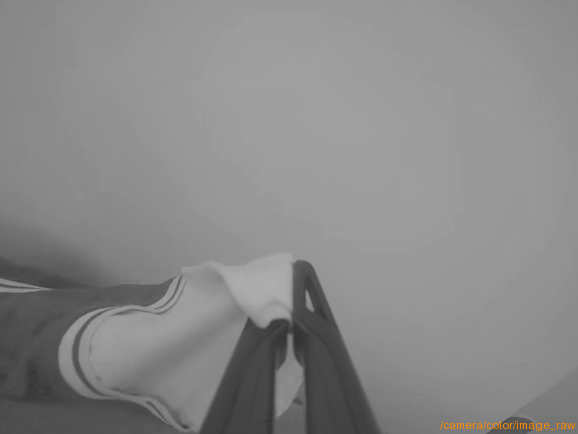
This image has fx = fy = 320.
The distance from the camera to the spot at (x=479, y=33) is 25 centimeters.
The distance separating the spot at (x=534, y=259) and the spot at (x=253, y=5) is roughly 35 centimeters.
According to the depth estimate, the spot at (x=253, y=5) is 26 centimeters from the camera.
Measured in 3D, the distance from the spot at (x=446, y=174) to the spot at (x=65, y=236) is 48 centimeters.
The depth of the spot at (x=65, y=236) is 43 centimeters.
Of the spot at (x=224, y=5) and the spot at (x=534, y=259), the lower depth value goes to the spot at (x=224, y=5).
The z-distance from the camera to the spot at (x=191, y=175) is 34 centimeters.
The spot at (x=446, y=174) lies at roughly 29 centimeters from the camera.
